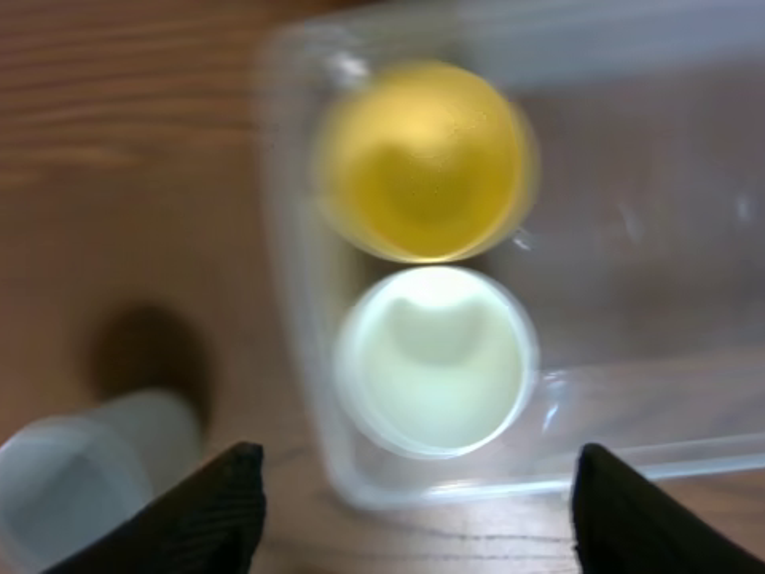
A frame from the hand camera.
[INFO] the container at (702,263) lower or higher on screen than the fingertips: higher
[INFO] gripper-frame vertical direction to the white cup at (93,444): down
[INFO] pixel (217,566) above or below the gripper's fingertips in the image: below
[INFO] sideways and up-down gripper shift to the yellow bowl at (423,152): 0.005 meters right; 0.032 meters up
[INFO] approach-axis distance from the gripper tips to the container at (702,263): 0.196 meters
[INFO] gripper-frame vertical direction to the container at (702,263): down
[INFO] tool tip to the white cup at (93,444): 0.212 meters
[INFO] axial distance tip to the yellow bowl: 0.139 meters
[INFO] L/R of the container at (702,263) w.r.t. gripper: right
